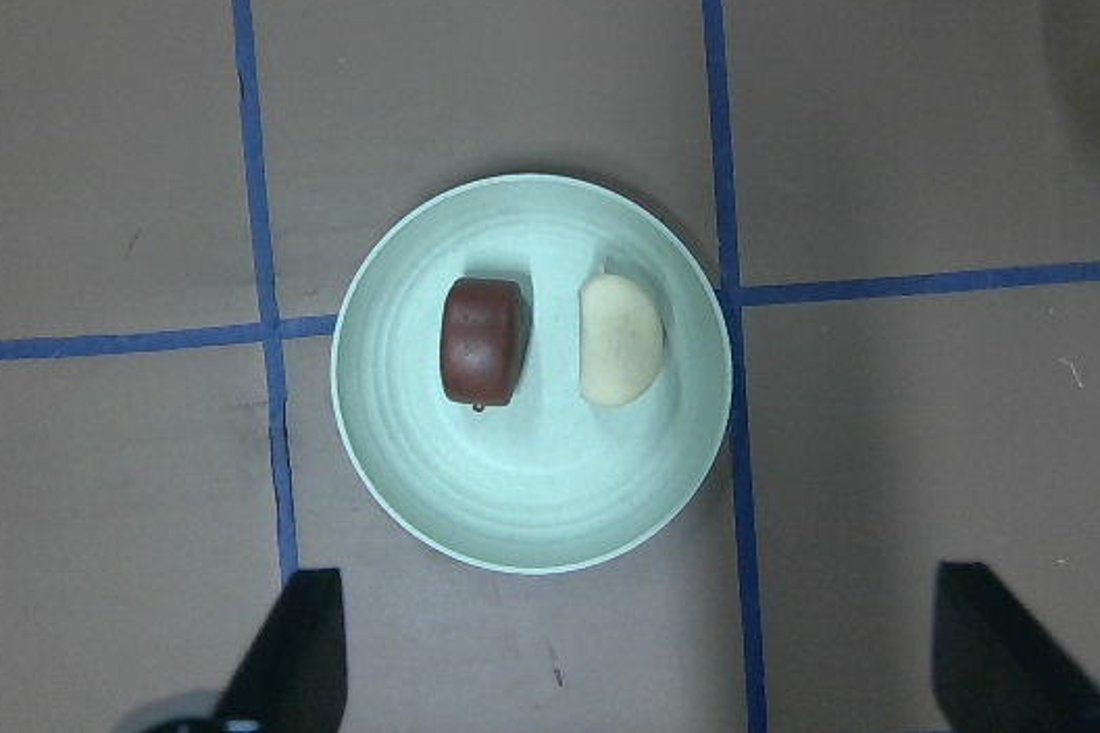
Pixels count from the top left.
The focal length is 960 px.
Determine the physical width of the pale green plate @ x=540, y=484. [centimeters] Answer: 20.0 centimeters
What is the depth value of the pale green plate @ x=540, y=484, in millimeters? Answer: 508 millimeters
